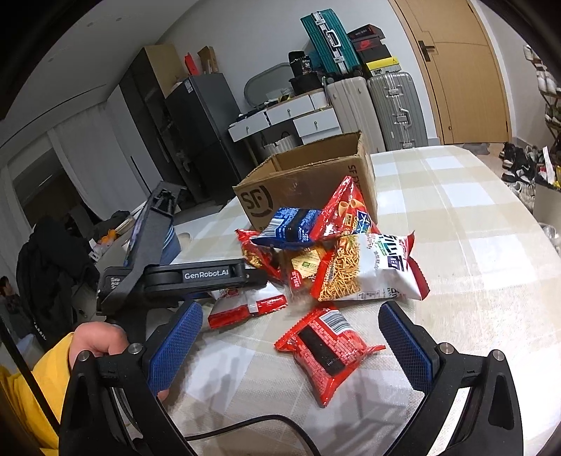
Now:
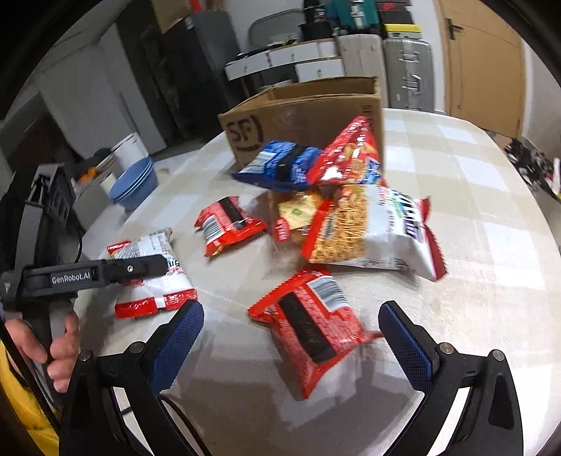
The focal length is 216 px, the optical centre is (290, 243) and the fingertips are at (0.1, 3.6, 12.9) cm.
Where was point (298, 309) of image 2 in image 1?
[313, 336]
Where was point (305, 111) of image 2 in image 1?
[304, 177]
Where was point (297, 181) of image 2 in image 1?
[303, 240]
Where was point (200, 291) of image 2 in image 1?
[235, 336]
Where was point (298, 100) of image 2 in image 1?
[296, 170]
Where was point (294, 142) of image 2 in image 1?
[297, 207]
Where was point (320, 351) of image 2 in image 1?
[332, 364]
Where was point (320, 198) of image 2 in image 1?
[323, 251]
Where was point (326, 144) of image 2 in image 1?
[323, 205]
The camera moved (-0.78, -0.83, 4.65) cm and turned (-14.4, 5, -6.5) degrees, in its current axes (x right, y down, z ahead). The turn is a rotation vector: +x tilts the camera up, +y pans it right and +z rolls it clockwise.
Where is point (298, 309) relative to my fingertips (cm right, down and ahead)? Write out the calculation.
In image 1: (313, 336)
Lens distortion: too large to triangulate
Estimated depth ≈ 12.9 cm
Right of the camera ≈ 0.5 cm
Down from the camera ≈ 4.1 cm
From the fingertips = (right, down, depth) − fingertips = (0.5, 4.1, 12.9) − (0.1, 3.6, 12.9) = (0.4, 0.5, 0.0) cm
Between the fingers? yes
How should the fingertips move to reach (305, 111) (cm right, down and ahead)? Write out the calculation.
In image 1: (304, 177)
Lens distortion: too large to triangulate
Estimated depth ≈ 19.9 cm
Right of the camera ≈ 1.7 cm
Down from the camera ≈ -14.1 cm
From the fingertips = (right, down, depth) − fingertips = (1.7, -14.1, 19.9) − (0.1, 3.6, 12.9) = (1.6, -17.7, 7.0) cm
Between the fingers? no
